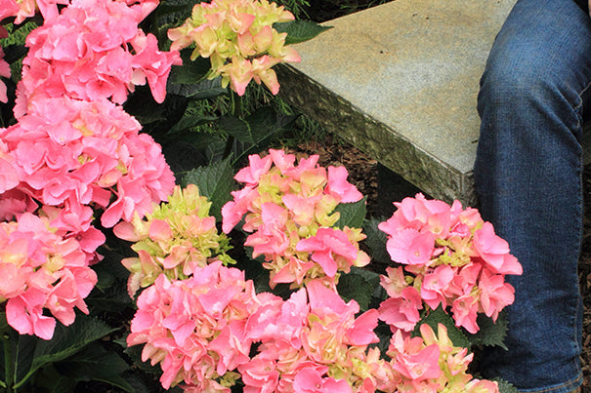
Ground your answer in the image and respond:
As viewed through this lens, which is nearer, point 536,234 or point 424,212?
point 424,212

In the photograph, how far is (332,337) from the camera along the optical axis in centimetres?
141

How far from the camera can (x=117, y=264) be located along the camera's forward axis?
184 centimetres

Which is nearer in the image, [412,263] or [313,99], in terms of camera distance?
[412,263]

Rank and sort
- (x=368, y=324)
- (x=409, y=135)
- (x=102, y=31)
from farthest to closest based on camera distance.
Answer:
(x=409, y=135), (x=102, y=31), (x=368, y=324)

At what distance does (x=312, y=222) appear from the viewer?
5.13ft

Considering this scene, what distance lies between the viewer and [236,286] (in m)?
1.47

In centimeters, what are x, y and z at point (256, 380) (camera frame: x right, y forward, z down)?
(-6, 141, 27)

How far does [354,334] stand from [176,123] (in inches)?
32.7

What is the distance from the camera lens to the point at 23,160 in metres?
1.63

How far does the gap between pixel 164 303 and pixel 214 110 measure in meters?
1.75

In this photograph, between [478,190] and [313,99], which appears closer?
[478,190]

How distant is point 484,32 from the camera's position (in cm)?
256

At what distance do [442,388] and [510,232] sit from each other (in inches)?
20.9

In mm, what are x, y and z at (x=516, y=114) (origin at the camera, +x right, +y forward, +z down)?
(435, 1861, -162)

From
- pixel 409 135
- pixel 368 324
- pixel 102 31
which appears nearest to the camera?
pixel 368 324

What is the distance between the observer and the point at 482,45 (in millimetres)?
2504

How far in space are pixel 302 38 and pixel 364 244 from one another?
1.49 feet

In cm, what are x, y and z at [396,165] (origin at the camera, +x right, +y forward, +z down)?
(23, 220, -7)

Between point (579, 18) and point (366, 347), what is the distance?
941 mm

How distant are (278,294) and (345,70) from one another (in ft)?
2.82

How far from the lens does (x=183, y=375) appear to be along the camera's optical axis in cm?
149

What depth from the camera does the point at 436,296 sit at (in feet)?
5.21
